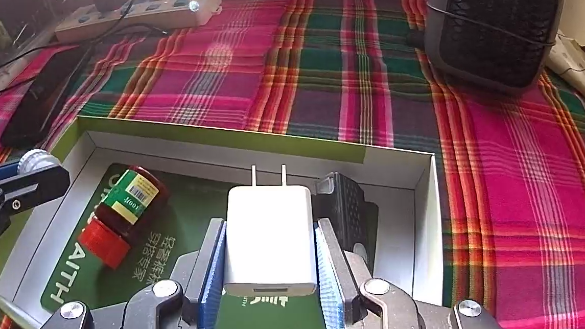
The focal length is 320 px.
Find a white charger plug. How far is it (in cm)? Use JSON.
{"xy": [270, 226], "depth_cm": 11.1}
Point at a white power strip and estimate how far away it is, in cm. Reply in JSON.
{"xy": [193, 5], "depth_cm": 32.7}
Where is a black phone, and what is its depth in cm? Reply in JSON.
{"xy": [28, 125], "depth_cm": 25.2}
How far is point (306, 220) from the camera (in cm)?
11.1
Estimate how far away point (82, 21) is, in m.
0.366
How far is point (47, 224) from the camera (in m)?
0.180
